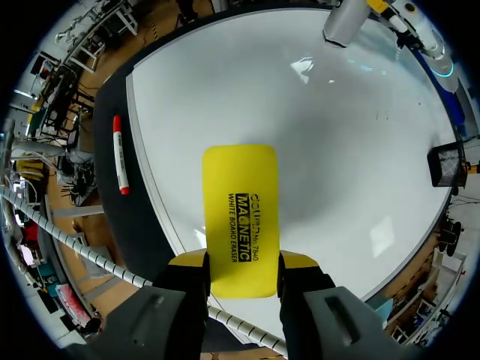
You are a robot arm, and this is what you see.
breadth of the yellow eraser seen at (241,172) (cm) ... 4.3
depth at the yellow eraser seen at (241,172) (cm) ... 9.3
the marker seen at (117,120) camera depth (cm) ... 19.2
